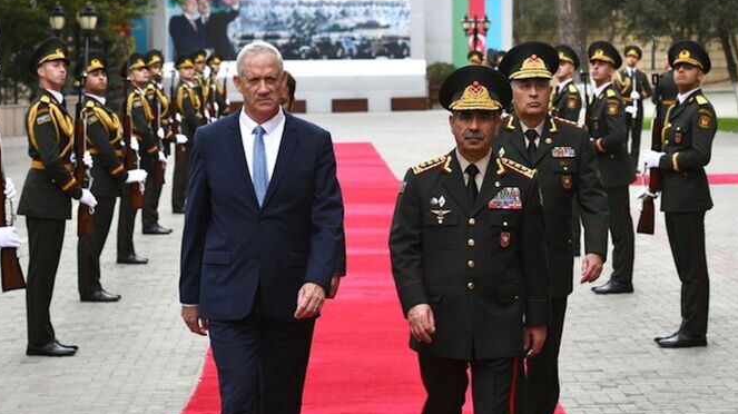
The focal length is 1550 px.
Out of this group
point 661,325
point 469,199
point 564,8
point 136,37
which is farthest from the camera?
point 136,37

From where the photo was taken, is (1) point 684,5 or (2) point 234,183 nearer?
(2) point 234,183

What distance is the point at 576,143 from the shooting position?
7.79 m

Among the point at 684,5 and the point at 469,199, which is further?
the point at 684,5

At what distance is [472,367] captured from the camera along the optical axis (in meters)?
6.60

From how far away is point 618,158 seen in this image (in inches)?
526

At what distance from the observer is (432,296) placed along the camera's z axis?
6.53m

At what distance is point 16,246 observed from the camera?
8371mm

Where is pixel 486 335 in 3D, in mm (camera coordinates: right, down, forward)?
(490, 534, 6438)

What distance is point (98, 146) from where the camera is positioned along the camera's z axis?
537 inches

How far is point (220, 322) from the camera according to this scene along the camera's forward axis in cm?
661

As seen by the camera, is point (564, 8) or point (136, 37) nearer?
point (564, 8)

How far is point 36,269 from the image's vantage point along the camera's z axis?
10927mm

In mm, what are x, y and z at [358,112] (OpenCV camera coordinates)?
(-353, -3317, 54783)

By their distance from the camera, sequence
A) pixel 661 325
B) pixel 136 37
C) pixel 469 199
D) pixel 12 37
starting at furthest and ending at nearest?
pixel 136 37, pixel 12 37, pixel 661 325, pixel 469 199

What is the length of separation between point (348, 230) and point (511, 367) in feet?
38.5

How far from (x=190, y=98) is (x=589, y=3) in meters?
48.7

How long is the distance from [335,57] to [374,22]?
6.61ft

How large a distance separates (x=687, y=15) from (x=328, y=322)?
51.8 m

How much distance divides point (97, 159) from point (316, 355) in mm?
3986

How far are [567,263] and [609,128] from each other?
18.7 feet

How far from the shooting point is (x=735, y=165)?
90.3 ft

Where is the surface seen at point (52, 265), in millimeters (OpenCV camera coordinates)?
(-2240, 414, 11012)
